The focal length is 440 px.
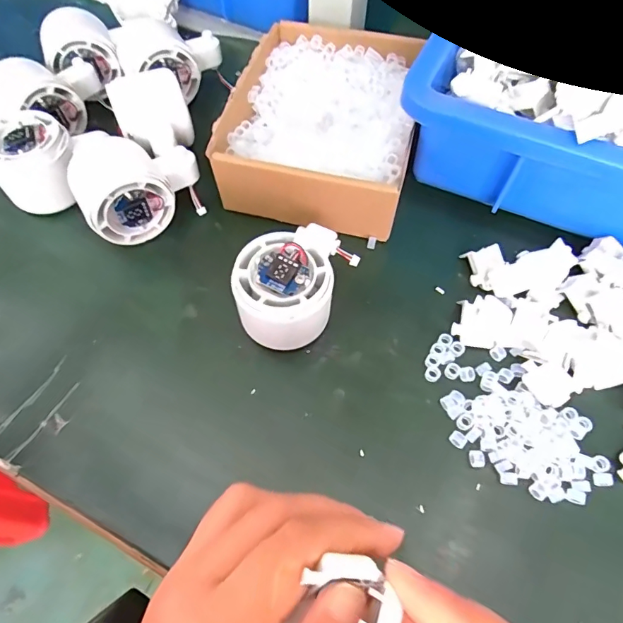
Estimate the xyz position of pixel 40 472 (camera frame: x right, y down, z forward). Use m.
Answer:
(-0.149, 0.089, 0.244)

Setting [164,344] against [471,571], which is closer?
[471,571]

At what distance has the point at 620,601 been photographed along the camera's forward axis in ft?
0.716

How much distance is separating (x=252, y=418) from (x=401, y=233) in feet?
0.564

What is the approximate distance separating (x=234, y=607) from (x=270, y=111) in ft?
1.066

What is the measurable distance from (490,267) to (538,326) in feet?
0.167

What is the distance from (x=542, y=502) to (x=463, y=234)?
18.3cm

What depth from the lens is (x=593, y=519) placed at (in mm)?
234

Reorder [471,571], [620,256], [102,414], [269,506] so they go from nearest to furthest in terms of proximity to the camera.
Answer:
[269,506] → [471,571] → [102,414] → [620,256]

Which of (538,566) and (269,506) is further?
(538,566)

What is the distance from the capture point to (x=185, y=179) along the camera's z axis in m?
0.325

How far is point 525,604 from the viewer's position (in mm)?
219

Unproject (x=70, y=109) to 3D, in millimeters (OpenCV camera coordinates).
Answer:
(-194, -162, 357)

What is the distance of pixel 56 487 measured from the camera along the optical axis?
0.796ft

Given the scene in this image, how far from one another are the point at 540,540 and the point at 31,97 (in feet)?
1.447

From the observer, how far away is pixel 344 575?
6.14 inches

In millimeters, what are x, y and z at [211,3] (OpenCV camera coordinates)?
(-101, -311, 448)

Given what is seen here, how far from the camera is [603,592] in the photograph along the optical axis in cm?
22.1

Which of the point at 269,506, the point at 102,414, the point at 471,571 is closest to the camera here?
the point at 269,506

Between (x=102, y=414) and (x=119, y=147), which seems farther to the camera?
(x=119, y=147)

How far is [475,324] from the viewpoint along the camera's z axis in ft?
0.932

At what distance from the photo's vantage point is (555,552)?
229 millimetres

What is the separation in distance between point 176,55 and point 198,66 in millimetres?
27
